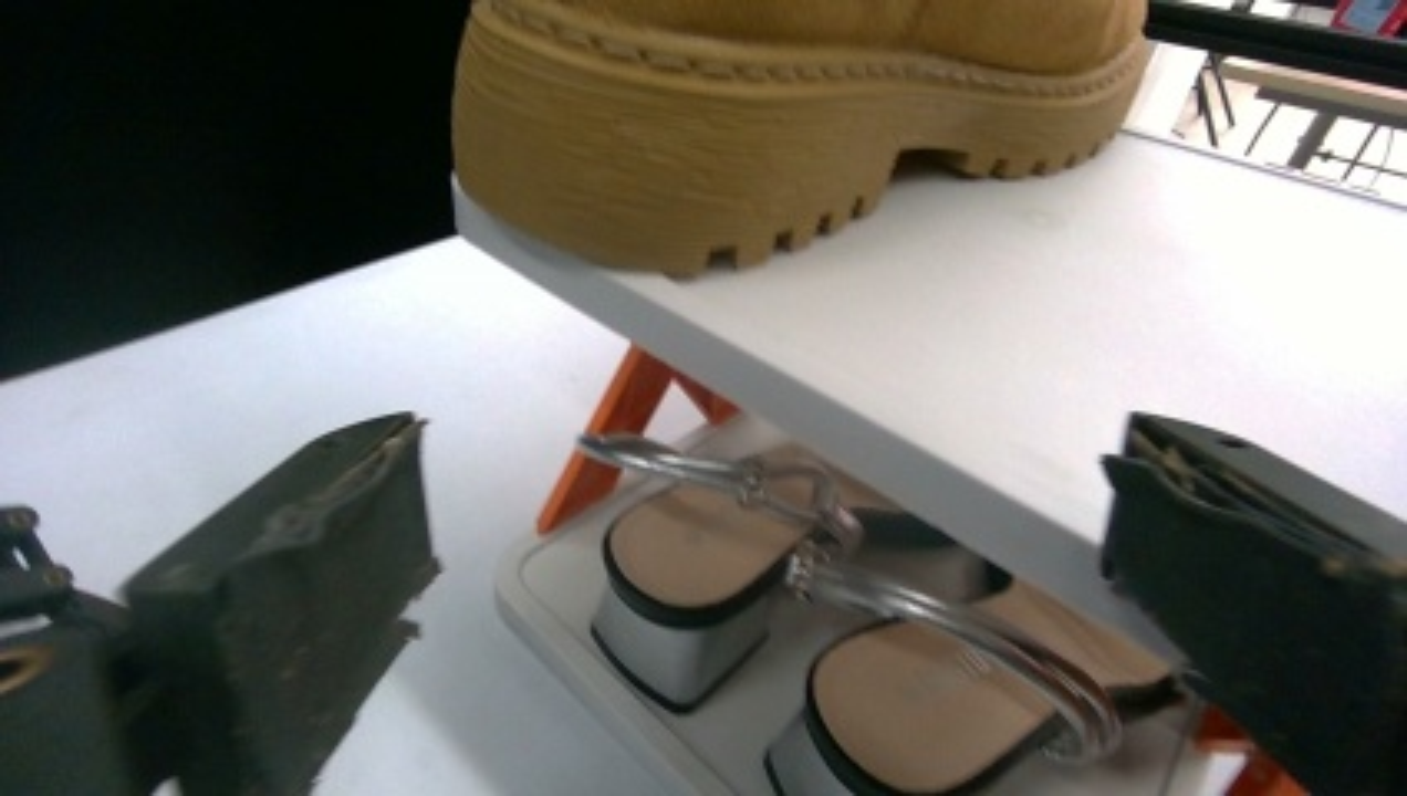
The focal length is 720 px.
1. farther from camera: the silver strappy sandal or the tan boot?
The silver strappy sandal
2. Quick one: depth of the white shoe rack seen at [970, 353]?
14.4cm
